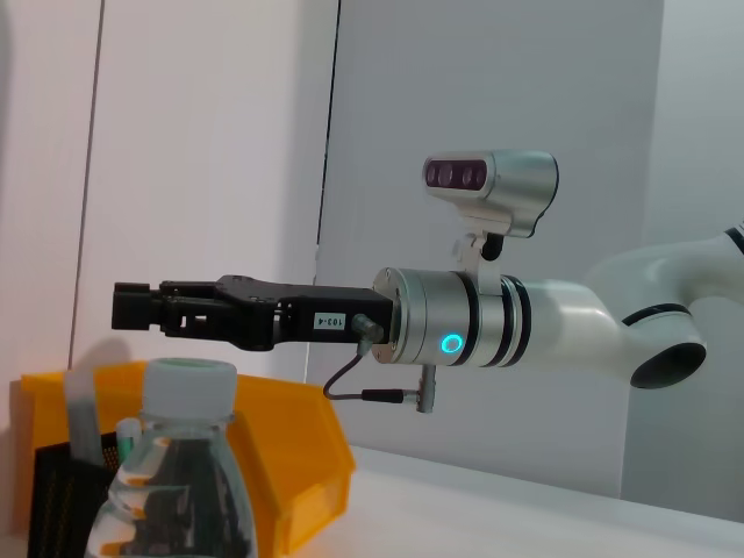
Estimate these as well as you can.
**Length of the bottle cap located at (184, 388) (longest side)?**
approximately 2.9 centimetres

**How broad is the bottle cap located at (184, 388)?**
approximately 2.1 centimetres

**Tell me the distance between the camera and the bottle cap located at (184, 388).**
approximately 22.6 centimetres

